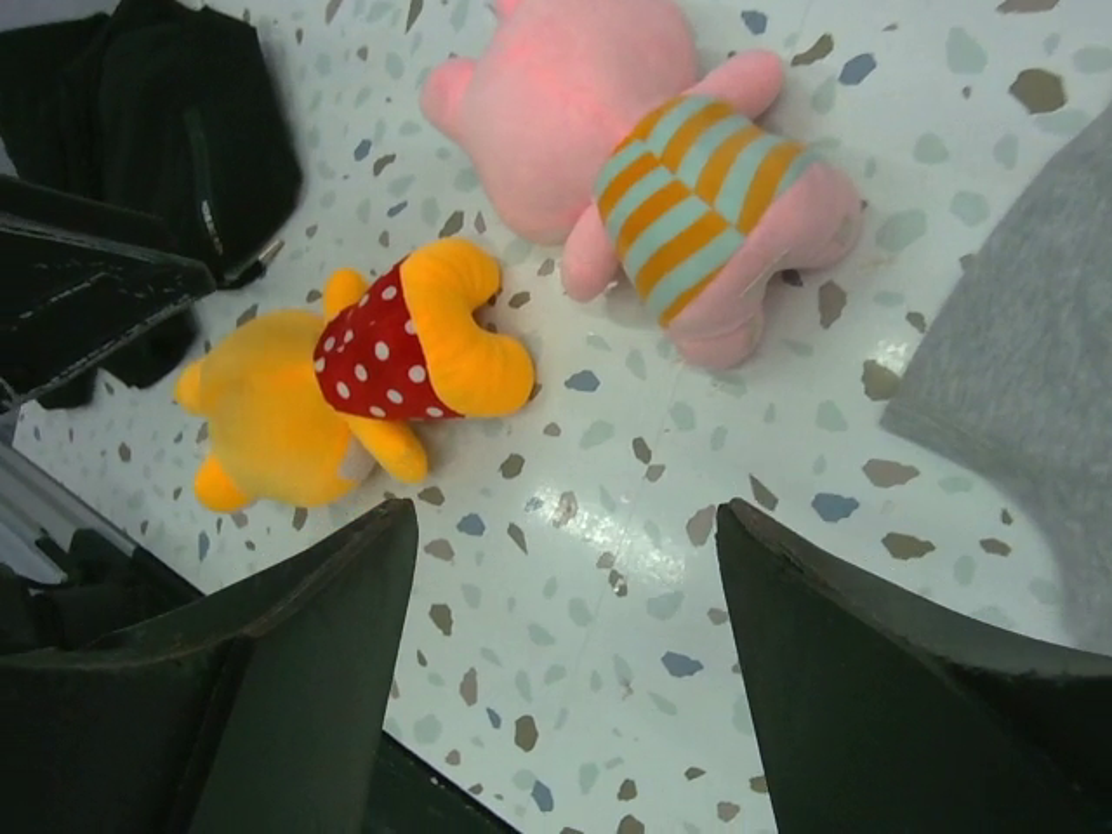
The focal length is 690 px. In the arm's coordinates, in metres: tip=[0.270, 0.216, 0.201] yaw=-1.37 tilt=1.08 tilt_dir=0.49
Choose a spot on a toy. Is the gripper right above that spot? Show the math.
Toy: at (593, 131)
Spot straight below the gripper: (757, 512)
Error right in the picture ≈ -0.038 m
Error up in the picture ≈ 0.150 m
Picture right, in the arm's axes = (cos(yaw), sin(yaw)) = (cos(-1.37), sin(-1.37)) = (0.199, -0.980)
Picture up, in the arm's axes = (-sin(yaw), cos(yaw)) = (0.980, 0.199)
Move = error right × picture right + error up × picture up = -0.038 × (0.199, -0.980) + 0.150 × (0.980, 0.199) = (0.139, 0.067) m
Goal = tip + move = (0.270, 0.216) + (0.139, 0.067) = (0.409, 0.283) m
Length of the move = √(0.139² + 0.067²) = 0.154 m
Lined up (within 0.02 m)? 0.154 ≥ 0.02, so no
